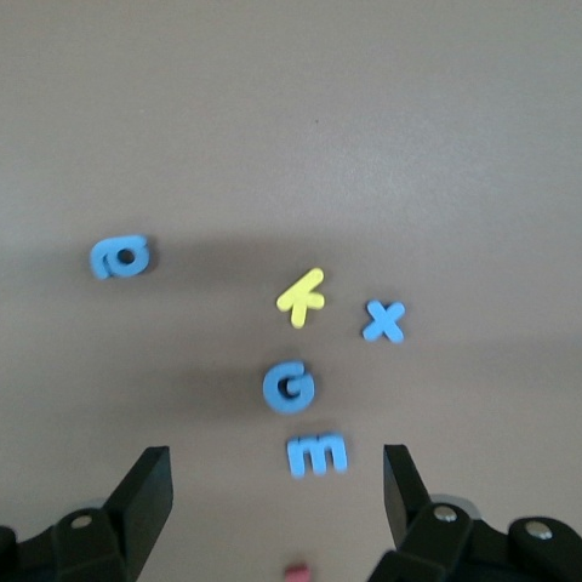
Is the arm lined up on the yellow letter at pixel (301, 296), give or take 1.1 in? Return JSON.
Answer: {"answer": false}
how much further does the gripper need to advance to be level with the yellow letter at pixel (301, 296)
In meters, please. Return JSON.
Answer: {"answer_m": 0.124}
